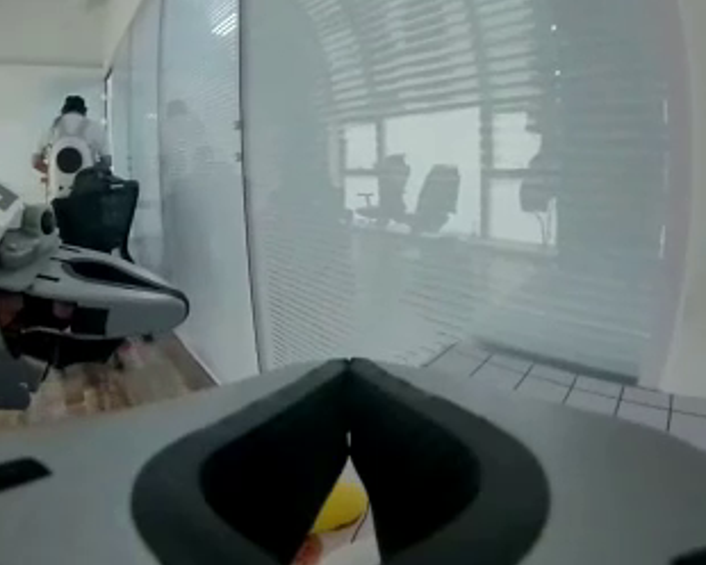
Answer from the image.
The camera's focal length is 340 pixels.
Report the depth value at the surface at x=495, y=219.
Roughly 0.52 m from the viewpoint.
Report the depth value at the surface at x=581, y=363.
Roughly 0.48 m from the viewpoint.
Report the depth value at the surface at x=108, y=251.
Roughly 1.71 m from the viewpoint.
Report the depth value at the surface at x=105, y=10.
Roughly 2.84 m from the viewpoint.
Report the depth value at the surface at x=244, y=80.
Roughly 0.92 m from the viewpoint.
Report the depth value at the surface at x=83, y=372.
Roughly 1.62 m from the viewpoint.
